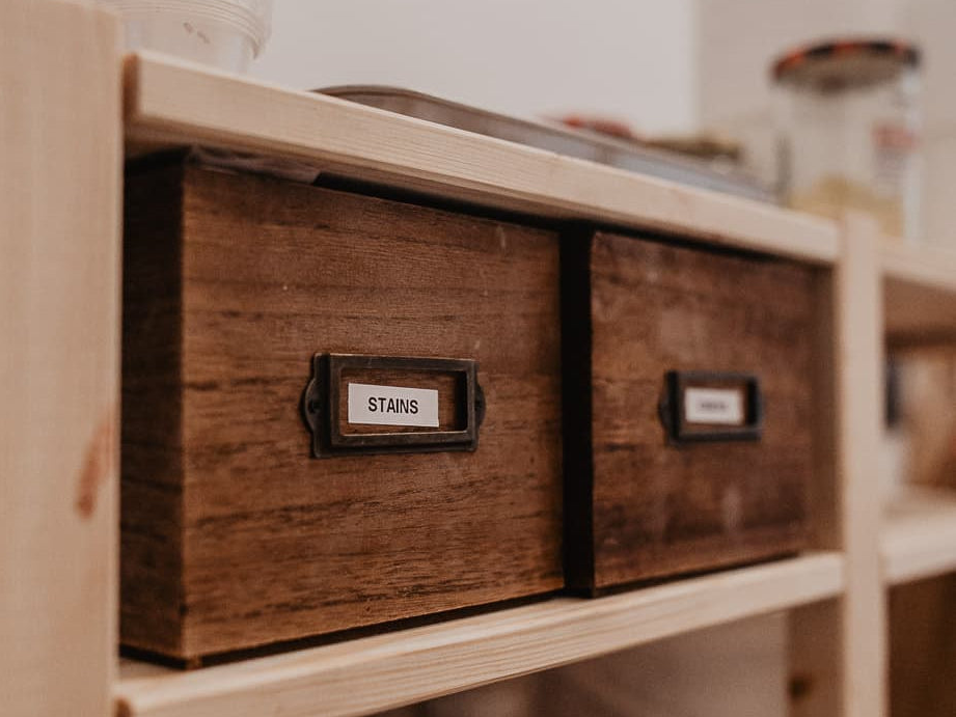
### Any idea how wide the clear plastic container at x=852, y=130 is?
104 mm

### What's the end-to-end length of the metal label holder at x=384, y=442?
70 mm

### Distance, the clear plastic container at x=852, y=130 to the plastic lid at x=845, y=63?
56 mm

### Which is nearer to the camera, would you say: the clear plastic container at x=852, y=130 or the wooden shelf plank at x=441, y=158?
The wooden shelf plank

### How long is the plastic lid at x=845, y=63 in reality?
108 mm

